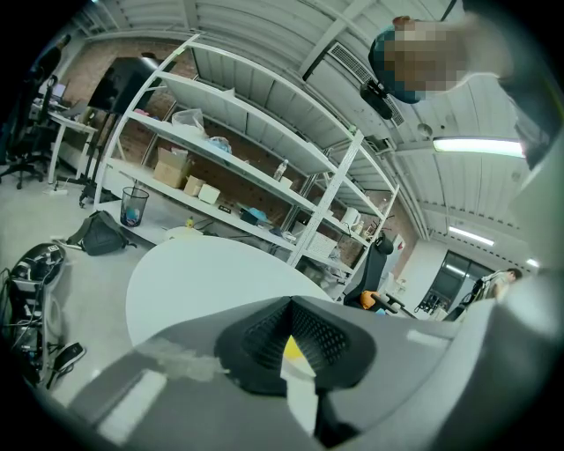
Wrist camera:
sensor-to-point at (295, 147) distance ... 109 cm
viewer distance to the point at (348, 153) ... 111 cm
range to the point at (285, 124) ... 137 cm
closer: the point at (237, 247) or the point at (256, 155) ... The point at (237, 247)
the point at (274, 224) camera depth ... 171 cm
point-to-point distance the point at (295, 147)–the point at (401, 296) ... 472 cm
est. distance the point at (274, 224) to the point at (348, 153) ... 117 cm
